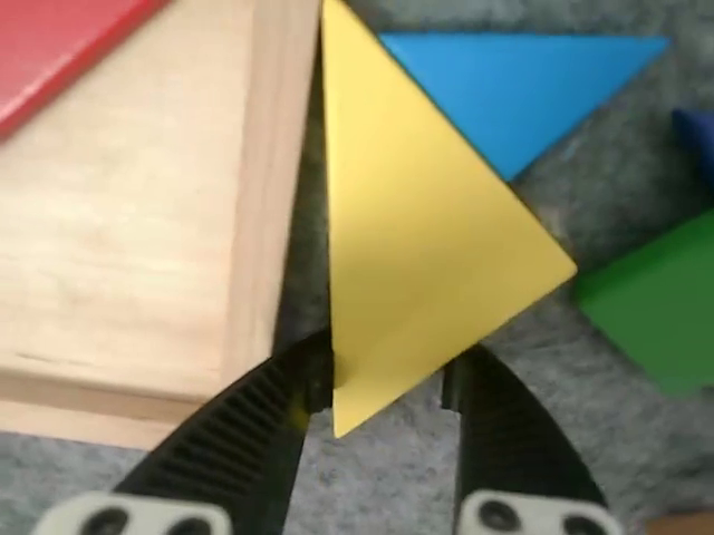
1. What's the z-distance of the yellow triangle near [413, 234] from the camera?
About 9.9 cm.
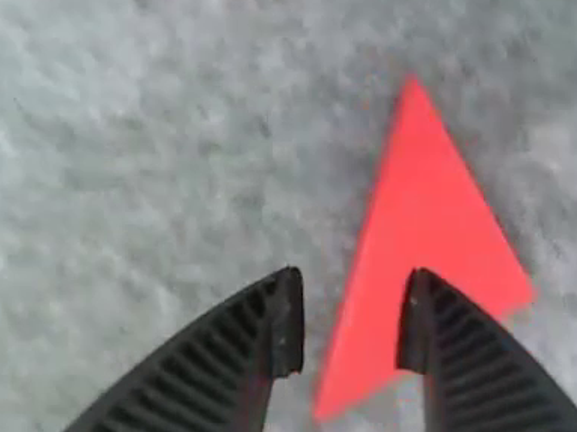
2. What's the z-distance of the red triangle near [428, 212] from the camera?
About 17.4 cm.
